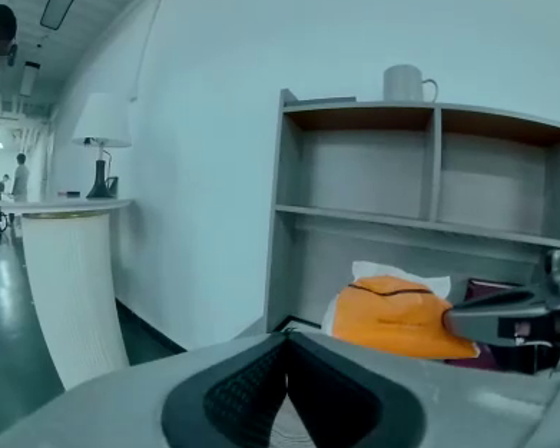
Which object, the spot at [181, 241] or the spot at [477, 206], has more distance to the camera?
spot at [181, 241]
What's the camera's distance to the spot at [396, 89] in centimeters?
34.9
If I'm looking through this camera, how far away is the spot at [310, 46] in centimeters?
52.6
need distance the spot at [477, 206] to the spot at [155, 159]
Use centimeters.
114.8
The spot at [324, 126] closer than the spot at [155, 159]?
Yes
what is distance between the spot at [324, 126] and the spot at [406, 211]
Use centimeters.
28.6
